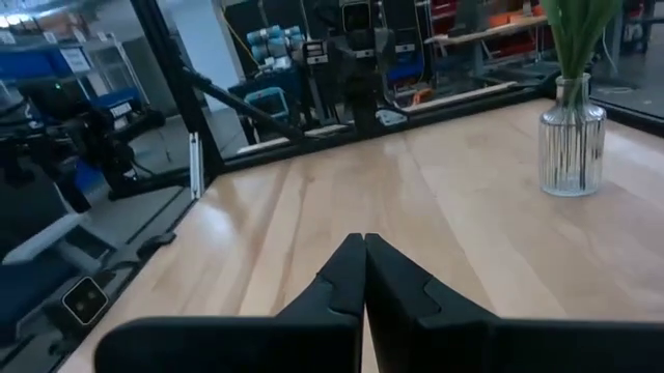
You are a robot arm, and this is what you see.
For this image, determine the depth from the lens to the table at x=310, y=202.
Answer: 0.53 meters
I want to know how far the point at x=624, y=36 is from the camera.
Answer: 3.21 meters
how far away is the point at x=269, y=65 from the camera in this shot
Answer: 2.72 meters
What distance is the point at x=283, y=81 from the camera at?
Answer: 2.67 meters
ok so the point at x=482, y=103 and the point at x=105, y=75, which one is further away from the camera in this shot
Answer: The point at x=105, y=75
